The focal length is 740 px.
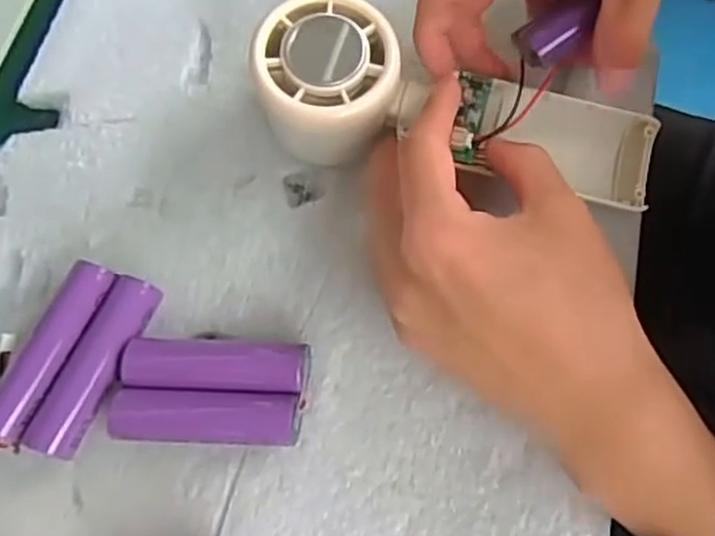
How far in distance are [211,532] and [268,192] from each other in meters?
0.13

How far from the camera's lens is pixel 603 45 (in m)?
0.26

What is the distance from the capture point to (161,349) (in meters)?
0.30

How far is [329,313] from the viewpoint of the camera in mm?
307

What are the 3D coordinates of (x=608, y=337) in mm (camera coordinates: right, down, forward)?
(81, 22, 231)

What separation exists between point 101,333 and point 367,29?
15.2 cm

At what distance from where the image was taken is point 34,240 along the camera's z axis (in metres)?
0.34

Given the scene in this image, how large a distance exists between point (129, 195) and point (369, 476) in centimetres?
15.5

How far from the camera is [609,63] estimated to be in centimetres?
26.6

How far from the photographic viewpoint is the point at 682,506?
9.18 inches

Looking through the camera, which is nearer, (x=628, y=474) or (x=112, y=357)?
(x=628, y=474)

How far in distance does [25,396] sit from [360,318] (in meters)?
0.12

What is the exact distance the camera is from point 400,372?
0.973 ft

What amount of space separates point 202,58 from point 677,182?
333mm

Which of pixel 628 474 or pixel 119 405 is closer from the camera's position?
pixel 628 474

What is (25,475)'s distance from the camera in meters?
0.31

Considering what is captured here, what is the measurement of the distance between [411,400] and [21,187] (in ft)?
0.62

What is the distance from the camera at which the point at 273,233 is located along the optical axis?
0.32 m

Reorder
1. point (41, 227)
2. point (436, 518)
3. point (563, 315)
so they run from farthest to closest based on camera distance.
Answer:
point (41, 227)
point (436, 518)
point (563, 315)

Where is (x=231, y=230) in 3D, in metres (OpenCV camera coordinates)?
(-0.051, -0.017, 0.323)

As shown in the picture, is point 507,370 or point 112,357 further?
point 112,357

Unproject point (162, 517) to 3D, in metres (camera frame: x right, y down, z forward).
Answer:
(-0.066, 0.087, 0.298)

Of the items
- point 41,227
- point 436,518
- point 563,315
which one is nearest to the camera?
point 563,315
